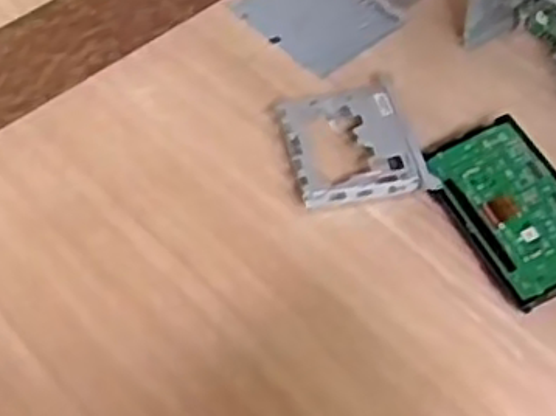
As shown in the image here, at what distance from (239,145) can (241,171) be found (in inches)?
1.51

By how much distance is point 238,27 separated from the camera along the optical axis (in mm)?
1106

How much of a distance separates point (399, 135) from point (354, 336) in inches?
9.53

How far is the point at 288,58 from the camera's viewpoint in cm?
108.8

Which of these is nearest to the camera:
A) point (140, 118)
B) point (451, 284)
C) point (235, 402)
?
point (235, 402)

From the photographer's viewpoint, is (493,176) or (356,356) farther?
(493,176)

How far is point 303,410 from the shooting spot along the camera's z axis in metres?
0.841

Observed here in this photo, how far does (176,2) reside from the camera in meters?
1.160

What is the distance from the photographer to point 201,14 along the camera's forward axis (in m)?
1.112

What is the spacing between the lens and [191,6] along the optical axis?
114.5 centimetres

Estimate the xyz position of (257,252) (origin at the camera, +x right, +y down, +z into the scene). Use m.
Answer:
(-0.022, 0.046, 0.942)

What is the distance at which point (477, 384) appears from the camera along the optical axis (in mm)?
855

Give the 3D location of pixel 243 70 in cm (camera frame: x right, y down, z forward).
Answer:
(-4.2, -16.4, 108.3)

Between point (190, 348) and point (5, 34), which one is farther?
point (5, 34)

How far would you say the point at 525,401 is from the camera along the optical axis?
0.840 m

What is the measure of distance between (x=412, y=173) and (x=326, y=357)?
231 mm

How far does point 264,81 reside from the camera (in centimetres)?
107.5

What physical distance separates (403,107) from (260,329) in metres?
0.314

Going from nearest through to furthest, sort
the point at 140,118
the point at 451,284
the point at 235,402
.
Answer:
the point at 235,402 → the point at 451,284 → the point at 140,118

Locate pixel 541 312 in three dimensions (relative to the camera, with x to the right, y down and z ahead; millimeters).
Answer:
(265, 105, 927)

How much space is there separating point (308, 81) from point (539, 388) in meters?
0.440

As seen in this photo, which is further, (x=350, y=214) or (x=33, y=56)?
(x=33, y=56)

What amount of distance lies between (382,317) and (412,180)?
16.0cm
